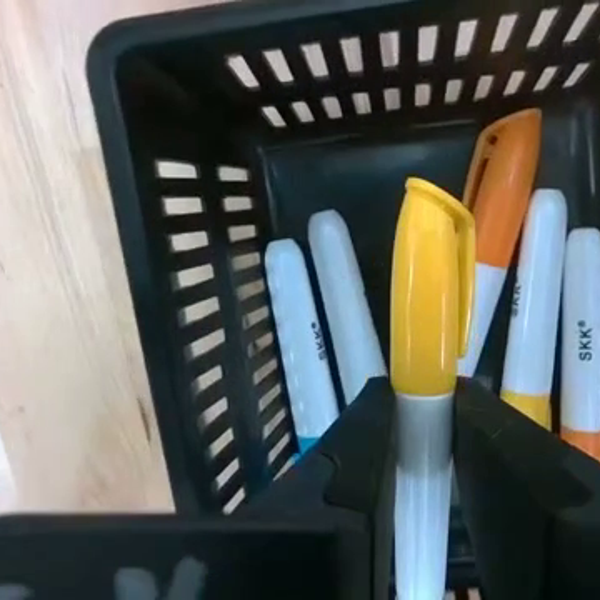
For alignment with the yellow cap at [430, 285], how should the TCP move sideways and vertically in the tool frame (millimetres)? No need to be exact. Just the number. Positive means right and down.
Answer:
(+0, -24)
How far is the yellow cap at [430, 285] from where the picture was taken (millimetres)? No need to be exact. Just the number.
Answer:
97
